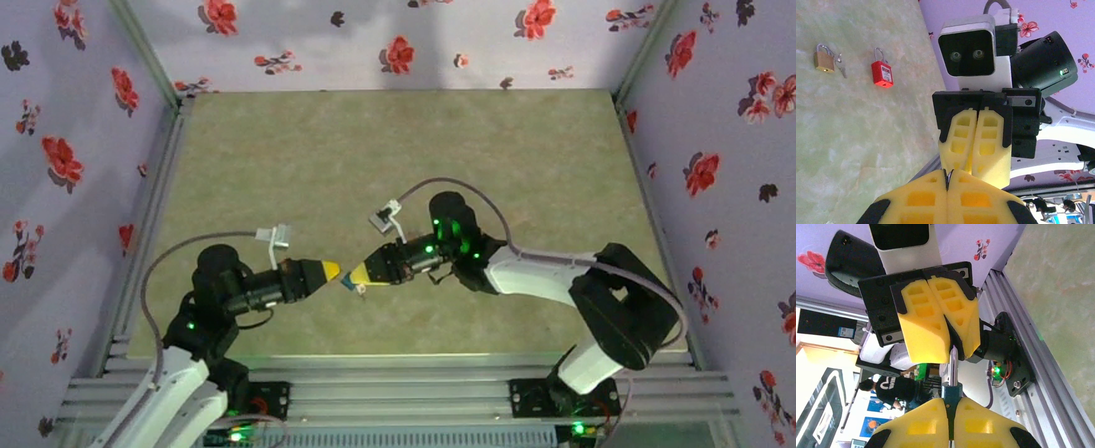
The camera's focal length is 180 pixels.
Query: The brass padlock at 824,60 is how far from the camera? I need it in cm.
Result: 26.6 cm
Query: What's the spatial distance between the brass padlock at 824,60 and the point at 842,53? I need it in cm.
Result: 5.4 cm
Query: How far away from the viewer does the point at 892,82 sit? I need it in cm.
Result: 38.9 cm
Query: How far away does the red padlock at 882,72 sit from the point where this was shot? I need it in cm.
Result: 36.7 cm
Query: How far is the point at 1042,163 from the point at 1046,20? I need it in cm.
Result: 56.6 cm
